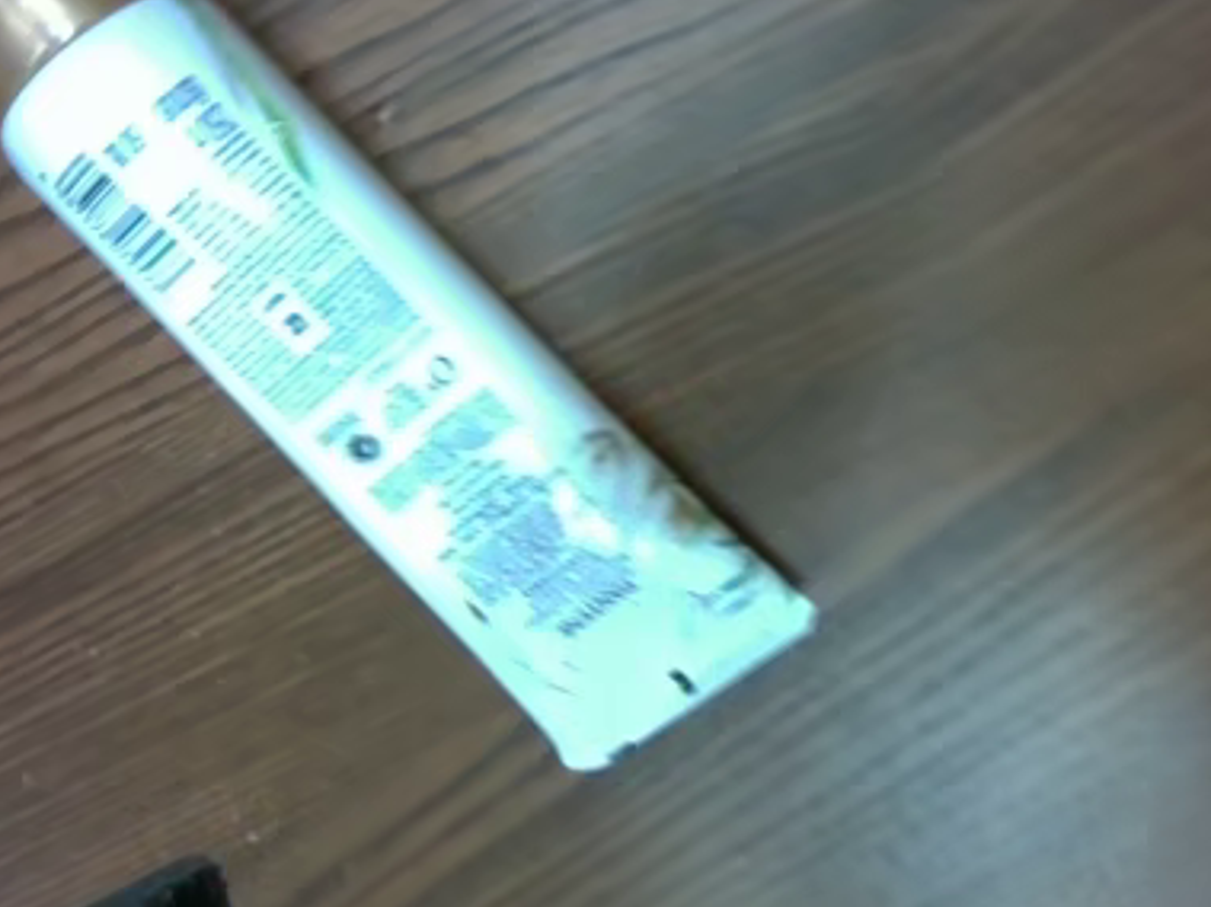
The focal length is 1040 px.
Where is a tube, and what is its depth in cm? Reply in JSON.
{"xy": [407, 400], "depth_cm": 21.3}
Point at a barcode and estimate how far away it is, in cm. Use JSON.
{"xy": [97, 186], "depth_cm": 18.9}
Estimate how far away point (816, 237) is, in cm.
24.0
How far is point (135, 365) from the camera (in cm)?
24.2
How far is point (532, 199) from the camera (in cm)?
23.5
